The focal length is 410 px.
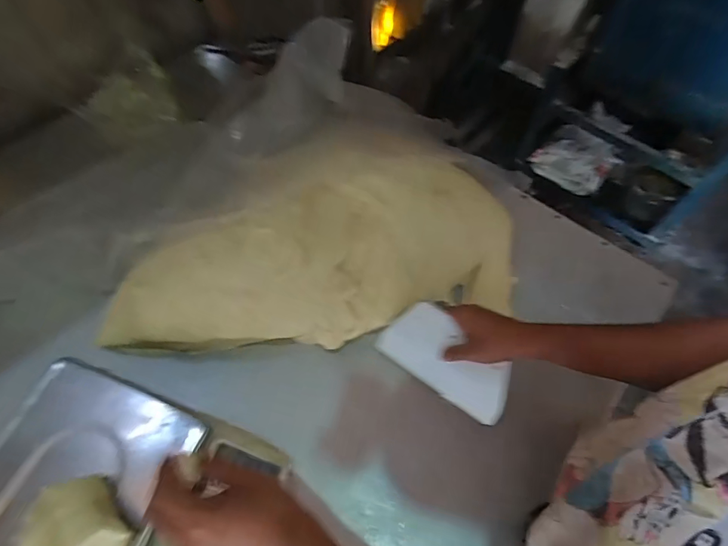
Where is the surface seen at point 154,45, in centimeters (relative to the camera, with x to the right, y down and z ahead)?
(-55.4, -60.4, 111.6)

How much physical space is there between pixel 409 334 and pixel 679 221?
1655mm

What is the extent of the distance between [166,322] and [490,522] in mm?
518

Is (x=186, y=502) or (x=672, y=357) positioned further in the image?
(x=672, y=357)

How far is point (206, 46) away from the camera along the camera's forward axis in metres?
1.18

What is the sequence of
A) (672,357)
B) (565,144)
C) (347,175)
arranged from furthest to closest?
(565,144) > (347,175) > (672,357)

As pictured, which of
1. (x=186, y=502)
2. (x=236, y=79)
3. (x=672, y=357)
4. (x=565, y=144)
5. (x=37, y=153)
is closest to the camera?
(x=186, y=502)

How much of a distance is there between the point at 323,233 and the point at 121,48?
2.929 feet

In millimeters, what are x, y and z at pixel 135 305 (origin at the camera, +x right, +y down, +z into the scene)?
(-334, 48, 615)

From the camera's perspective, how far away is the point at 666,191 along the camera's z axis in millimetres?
1788

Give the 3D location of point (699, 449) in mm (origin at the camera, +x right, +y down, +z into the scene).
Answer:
(216, 114, 259)

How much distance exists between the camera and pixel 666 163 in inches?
59.33

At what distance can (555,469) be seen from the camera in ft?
1.75

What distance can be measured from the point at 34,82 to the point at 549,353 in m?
1.25

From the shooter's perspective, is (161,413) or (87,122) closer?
(161,413)

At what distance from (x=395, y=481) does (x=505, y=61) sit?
1.68m

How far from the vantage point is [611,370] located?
452 mm

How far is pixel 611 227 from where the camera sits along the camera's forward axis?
5.757 feet

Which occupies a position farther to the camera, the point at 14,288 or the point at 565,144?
the point at 565,144

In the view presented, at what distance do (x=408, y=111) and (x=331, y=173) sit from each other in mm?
356

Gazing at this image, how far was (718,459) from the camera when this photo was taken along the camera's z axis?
0.24 m

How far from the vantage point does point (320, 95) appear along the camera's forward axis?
74.4 cm

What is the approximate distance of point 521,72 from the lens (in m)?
1.66
